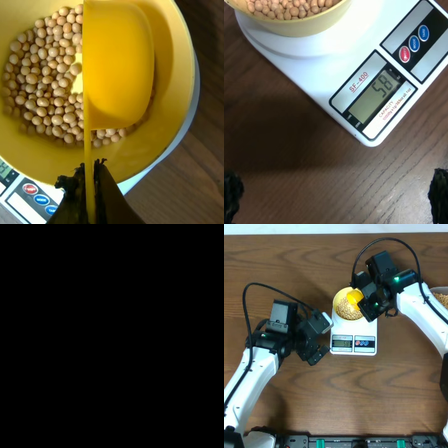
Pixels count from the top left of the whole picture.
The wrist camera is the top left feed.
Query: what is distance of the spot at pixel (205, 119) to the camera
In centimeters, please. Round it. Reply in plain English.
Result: The camera sees the spot at pixel (205, 119) at a depth of 19 cm.
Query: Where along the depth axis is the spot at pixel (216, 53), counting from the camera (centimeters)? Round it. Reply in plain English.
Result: In this image, the depth of the spot at pixel (216, 53) is roughly 18 cm.
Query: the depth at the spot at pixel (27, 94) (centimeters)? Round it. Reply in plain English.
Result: Measured from the camera, the spot at pixel (27, 94) is 15 cm away.
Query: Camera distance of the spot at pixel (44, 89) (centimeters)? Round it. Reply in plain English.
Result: From where the picture was taken, the spot at pixel (44, 89) is about 15 cm away.
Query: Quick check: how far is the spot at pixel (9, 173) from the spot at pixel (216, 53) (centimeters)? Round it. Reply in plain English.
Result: The actual distance between the spot at pixel (9, 173) and the spot at pixel (216, 53) is close to 21 cm.
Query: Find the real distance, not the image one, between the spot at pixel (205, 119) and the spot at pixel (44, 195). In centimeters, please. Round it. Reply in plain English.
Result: Straight-line distance, the spot at pixel (205, 119) to the spot at pixel (44, 195): 16 cm.
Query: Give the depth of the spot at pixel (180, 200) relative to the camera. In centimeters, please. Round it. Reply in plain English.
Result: The distance between the camera and the spot at pixel (180, 200) comes out to 20 cm.
